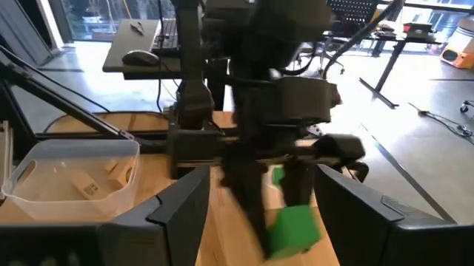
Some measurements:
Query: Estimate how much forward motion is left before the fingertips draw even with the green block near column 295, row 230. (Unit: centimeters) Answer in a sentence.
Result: The fingertips would draw level with the green block near column 295, row 230 after a forward move of 4.2 centimeters.
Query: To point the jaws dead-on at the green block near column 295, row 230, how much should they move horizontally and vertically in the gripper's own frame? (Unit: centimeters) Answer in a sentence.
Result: To center the green block near column 295, row 230 on the tool axis, the gripper moves 2.8 centimeters right and 7.1 centimeters down.
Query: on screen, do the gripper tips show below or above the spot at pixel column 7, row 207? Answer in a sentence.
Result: The gripper tips appear above the spot at pixel column 7, row 207 in the picture.
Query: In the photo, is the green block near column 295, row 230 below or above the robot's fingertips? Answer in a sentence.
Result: In the photo, the green block near column 295, row 230 is below the robot's fingertips.
